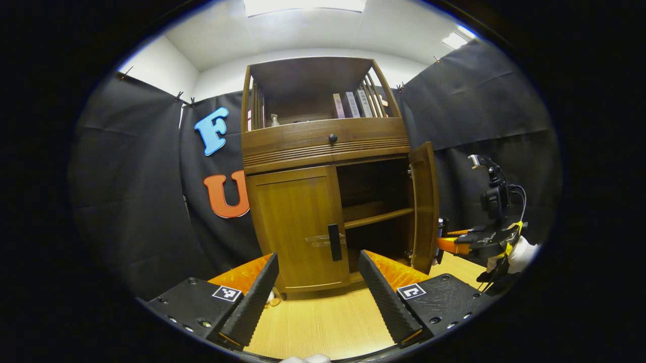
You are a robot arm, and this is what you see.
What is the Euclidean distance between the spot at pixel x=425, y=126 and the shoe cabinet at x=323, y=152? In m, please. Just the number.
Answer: 0.965
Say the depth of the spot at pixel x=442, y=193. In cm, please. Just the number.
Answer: 87.1
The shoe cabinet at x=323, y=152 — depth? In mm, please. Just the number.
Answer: 439
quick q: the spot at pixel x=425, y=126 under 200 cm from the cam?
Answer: yes
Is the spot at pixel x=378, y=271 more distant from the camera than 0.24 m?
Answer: no
